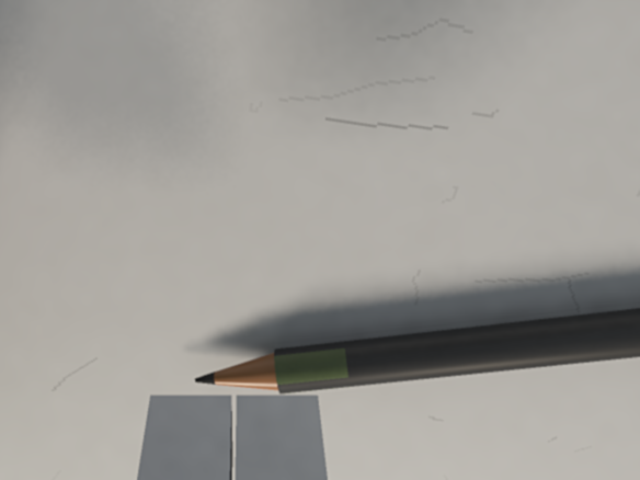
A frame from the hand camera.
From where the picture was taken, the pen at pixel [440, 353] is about 0.130 m away.
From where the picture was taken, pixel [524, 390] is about 0.146 m away.
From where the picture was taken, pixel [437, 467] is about 0.161 m away.
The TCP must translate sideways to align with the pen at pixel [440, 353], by 0.040 m right.
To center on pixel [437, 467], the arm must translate right.
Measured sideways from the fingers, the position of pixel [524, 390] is 0.062 m right.
